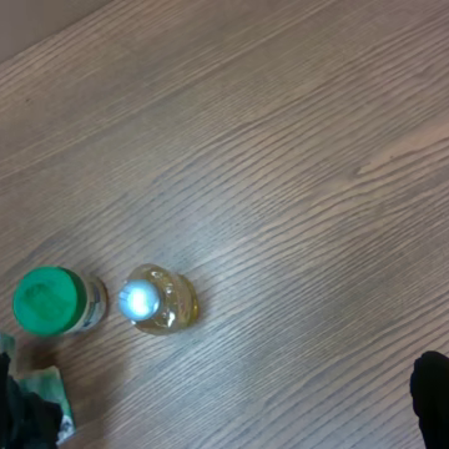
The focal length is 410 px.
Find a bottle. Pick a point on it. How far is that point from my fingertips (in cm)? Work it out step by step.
Where the fingertips would meet: pixel (218, 371), depth ≈ 9.5 cm
Bottle: pixel (157, 301), depth ≈ 37.2 cm
Ahead = object depth − fingertip depth = 37.2 − 9.5 = 27.7 cm
Right of the fingertips ≈ -5.7 cm
Down from the fingertips ≈ 3.7 cm
Total distance = √(ahead² + right² + down²) = √(27.7² + (-5.7)² + 3.7²) = 28.5 cm
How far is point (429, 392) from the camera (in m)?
0.09
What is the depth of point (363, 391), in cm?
42.3
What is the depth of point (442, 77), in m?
0.49
